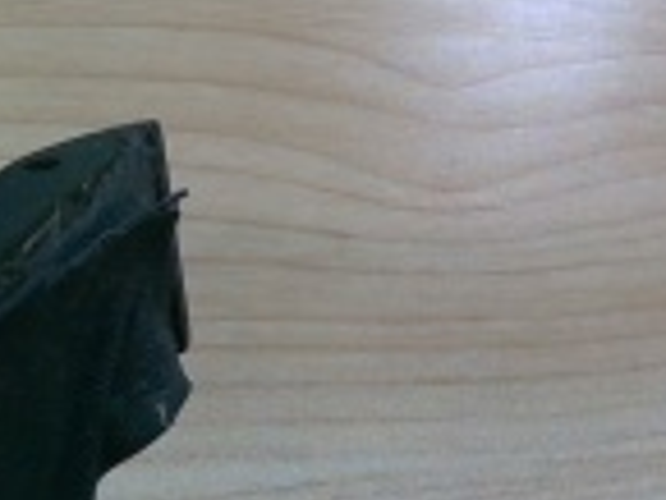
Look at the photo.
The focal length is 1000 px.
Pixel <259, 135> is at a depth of 170 mm.
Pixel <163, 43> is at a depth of 182 mm.
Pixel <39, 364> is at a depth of 74 mm.
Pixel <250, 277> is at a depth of 153 mm.
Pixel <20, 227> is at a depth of 73 mm.
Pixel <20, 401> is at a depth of 72 mm.
